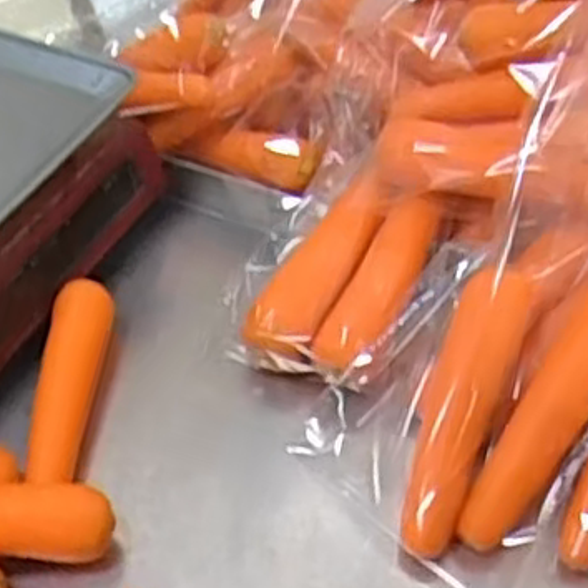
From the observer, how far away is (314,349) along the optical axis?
0.679 m

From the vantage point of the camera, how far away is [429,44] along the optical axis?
0.813 metres

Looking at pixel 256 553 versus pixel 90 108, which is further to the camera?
pixel 90 108

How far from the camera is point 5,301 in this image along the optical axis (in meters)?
0.687

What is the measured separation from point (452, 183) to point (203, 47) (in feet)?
0.769

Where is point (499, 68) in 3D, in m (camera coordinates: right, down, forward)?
(0.137, -0.152, 0.726)

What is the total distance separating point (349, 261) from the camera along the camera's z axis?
71.5 cm

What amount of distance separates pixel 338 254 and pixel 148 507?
216 mm

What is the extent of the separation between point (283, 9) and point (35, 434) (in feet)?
1.298

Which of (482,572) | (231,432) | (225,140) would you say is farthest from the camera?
(225,140)

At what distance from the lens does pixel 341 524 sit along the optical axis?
25.10 inches

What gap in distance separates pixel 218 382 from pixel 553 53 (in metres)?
0.313

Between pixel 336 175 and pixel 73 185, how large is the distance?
19.4 centimetres

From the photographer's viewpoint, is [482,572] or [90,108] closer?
[482,572]

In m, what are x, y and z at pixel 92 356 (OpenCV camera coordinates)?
(-0.139, 0.043, 0.696)

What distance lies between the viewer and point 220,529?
0.627 meters

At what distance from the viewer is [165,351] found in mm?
743

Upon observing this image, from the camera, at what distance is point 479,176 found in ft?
2.247

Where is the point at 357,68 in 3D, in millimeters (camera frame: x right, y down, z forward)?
(47, -170, 800)

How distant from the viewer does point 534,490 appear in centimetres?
60.4

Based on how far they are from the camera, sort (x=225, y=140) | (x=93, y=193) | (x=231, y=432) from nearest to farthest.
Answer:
(x=231, y=432) < (x=93, y=193) < (x=225, y=140)

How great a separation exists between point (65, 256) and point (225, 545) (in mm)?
247

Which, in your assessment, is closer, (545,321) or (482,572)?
(482,572)
